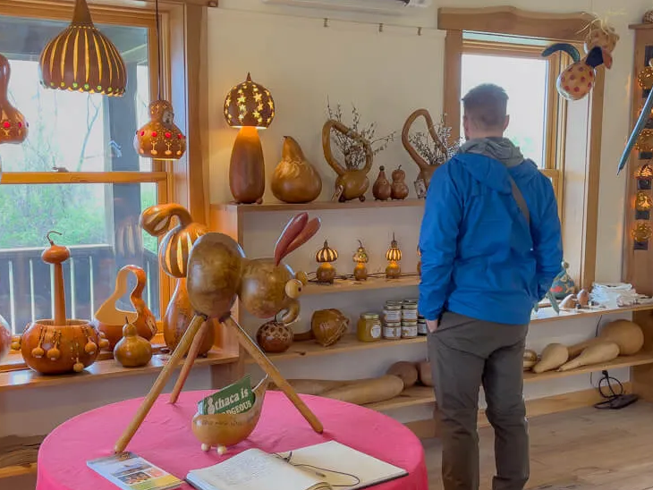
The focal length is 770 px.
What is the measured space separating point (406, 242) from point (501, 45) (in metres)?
1.20

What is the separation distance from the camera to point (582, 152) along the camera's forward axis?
437 centimetres

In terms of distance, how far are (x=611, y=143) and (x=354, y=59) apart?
1.75 metres

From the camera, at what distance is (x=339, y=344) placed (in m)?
3.33

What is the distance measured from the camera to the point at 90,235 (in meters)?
3.08

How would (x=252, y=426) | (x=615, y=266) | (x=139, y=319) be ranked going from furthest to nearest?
(x=615, y=266) → (x=139, y=319) → (x=252, y=426)

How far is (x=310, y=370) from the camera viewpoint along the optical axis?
347cm

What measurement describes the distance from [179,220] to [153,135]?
1.18ft

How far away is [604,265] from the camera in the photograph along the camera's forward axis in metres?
4.54

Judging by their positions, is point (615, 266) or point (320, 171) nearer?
point (320, 171)

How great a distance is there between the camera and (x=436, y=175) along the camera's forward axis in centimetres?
246

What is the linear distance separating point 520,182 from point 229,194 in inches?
49.4

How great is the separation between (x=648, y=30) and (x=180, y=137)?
2.88m

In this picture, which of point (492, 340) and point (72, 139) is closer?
point (492, 340)

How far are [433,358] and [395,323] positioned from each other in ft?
2.96

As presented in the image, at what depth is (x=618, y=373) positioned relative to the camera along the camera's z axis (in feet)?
15.2

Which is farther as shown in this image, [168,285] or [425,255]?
[168,285]

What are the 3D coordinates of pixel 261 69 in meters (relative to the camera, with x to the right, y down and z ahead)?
(-0.28, -0.75, 3.28)

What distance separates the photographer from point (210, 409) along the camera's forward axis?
5.32 feet

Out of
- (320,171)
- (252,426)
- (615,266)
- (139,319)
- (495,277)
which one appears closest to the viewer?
(252,426)

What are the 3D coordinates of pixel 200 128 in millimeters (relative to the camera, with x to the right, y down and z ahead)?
(-512, -473, 3106)

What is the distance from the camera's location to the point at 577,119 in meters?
4.40

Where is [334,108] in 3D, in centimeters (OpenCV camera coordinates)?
(3, -61, 347)
